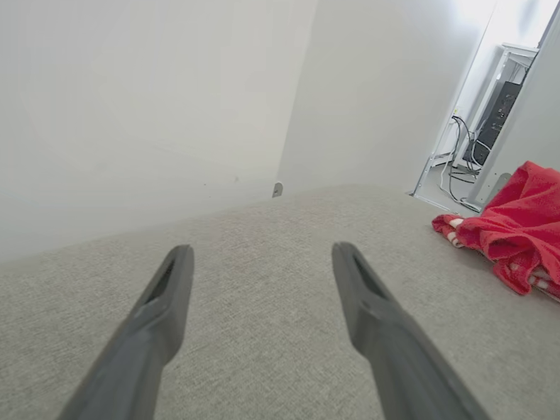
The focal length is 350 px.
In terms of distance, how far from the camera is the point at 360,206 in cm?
40.4

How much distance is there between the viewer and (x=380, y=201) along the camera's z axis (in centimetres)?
42.6

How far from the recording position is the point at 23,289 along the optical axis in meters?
0.21

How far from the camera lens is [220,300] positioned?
22.8 centimetres

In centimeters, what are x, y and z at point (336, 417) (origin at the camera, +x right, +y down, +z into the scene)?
(2.7, 10.0, 17.1)

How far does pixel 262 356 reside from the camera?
19.4cm

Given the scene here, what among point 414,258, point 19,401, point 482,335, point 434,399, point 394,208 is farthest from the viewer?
point 394,208

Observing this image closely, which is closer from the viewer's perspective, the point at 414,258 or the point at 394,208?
the point at 414,258

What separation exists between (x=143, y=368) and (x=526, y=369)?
0.822ft

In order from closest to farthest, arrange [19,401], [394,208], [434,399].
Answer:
1. [434,399]
2. [19,401]
3. [394,208]

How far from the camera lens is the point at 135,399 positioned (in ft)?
0.20

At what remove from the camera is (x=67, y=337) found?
18.6 centimetres

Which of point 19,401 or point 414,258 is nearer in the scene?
point 19,401

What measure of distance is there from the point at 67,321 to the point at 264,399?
0.12 m

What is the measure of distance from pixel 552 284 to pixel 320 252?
203 millimetres

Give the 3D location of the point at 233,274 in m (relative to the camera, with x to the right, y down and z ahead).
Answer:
(-0.034, 0.046, 0.255)

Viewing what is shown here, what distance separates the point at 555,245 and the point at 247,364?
0.32m

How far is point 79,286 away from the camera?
22.3cm

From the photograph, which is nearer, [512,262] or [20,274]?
[20,274]

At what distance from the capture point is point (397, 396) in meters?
0.06

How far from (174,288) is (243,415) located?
0.11m

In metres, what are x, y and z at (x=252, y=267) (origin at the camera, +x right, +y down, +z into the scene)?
(-0.021, 0.043, 0.265)

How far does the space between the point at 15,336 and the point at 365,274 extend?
19.6 centimetres
